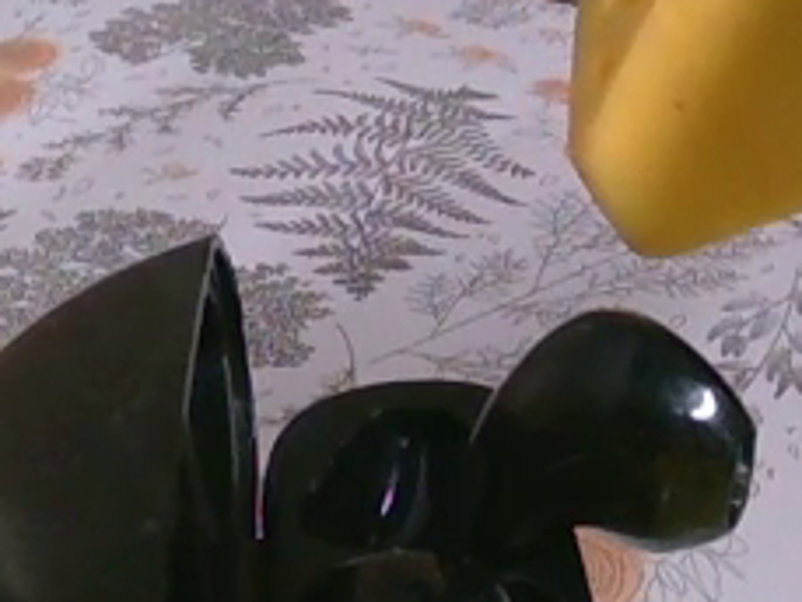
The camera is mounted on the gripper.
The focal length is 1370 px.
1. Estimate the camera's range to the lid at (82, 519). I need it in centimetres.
6.6cm.
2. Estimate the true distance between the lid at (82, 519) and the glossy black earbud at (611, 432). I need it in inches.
1.2in.
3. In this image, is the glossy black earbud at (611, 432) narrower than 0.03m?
Yes.
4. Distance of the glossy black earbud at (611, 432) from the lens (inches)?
3.2in.
